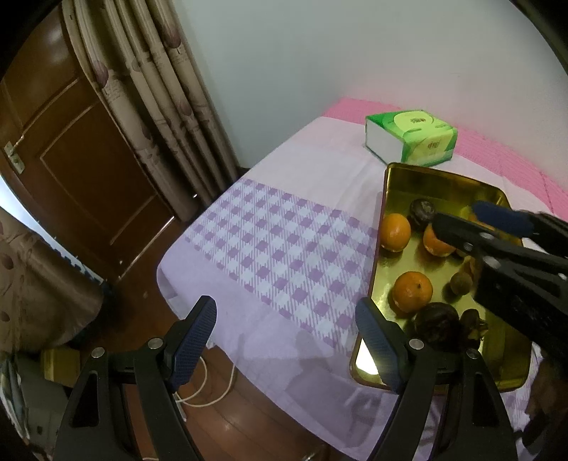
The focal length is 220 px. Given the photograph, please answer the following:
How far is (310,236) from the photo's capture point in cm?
25.2

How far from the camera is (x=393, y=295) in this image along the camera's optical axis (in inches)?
7.03

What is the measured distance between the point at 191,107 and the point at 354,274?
999mm

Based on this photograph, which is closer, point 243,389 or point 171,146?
point 243,389

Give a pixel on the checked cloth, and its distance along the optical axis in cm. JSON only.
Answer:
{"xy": [284, 245], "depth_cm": 25.3}

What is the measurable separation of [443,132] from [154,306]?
1150mm

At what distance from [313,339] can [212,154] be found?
106.3 centimetres

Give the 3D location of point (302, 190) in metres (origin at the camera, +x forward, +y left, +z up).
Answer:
(0.299, -0.025, 0.069)

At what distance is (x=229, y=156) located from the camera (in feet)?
3.522

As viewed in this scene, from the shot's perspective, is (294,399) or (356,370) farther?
(294,399)

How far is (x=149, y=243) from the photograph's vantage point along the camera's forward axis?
1087 millimetres

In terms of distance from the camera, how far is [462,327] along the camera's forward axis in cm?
12.5

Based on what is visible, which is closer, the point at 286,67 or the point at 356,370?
the point at 356,370

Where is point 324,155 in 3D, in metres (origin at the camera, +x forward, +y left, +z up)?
(0.342, -0.066, 0.142)

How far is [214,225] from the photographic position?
0.981 ft

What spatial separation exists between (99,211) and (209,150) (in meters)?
0.645

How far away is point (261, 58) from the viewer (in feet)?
1.715

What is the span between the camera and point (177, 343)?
71 mm
